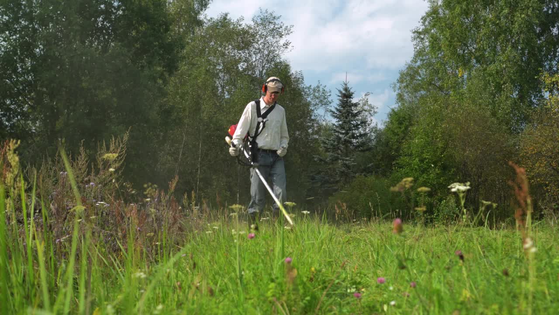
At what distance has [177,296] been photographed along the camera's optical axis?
2.81m

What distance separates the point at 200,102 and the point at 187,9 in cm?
781

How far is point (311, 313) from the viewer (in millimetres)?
2602

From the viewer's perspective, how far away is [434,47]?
31.4m

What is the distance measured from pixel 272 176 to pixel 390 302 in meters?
4.73

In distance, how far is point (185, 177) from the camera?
111 ft

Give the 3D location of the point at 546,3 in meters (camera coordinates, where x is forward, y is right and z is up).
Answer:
(28.41, 15.10, 8.69)

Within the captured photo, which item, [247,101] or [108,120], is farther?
[247,101]

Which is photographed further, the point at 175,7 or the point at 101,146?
the point at 175,7

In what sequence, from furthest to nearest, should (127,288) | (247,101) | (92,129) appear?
(247,101), (92,129), (127,288)

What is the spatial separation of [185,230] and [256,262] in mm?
3149

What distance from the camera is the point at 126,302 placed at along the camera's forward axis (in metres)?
2.38

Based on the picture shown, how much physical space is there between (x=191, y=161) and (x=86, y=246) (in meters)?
32.9

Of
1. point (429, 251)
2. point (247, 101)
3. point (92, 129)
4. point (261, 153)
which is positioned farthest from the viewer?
point (247, 101)

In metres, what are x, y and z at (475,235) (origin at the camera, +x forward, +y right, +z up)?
(3.67, 1.43, -0.57)

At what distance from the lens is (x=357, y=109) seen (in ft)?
116

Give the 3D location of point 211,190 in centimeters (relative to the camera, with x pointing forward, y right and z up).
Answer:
(3362, -455, -218)

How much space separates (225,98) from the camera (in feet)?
115

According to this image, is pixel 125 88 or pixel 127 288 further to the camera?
pixel 125 88

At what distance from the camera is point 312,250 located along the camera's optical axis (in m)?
3.70

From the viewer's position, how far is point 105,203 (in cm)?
532

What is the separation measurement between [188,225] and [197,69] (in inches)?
1158

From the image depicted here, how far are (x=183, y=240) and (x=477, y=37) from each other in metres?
27.0
